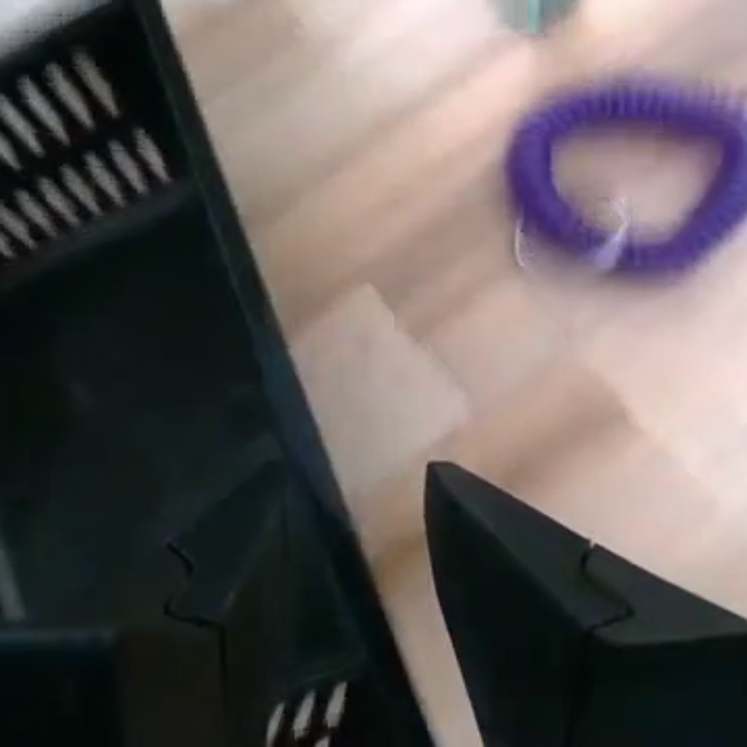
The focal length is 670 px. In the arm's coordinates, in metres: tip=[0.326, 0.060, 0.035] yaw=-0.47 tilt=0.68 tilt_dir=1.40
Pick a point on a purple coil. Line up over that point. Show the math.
Purple coil: at (644, 171)
Where the gripper would land: (392, 522)
Error right in the picture ≈ 0.063 m
Error up in the picture ≈ 0.078 m
Picture right, in the arm's axes = (cos(yaw), sin(yaw)) = (cos(-0.47), sin(-0.47)) = (0.892, -0.453)
Picture up, in the arm's axes = (-sin(yaw), cos(yaw)) = (0.453, 0.892)
Move = error right × picture right + error up × picture up = 0.063 × (0.892, -0.453) + 0.078 × (0.453, 0.892) = (0.092, 0.041) m
Target = tip + move = (0.326, 0.060) + (0.092, 0.041) = (0.418, 0.101) m
Distance to move = √(0.092² + 0.041²) = 0.101 m
Lined up already (within 0.02 m)? 0.101 ≥ 0.02, so no
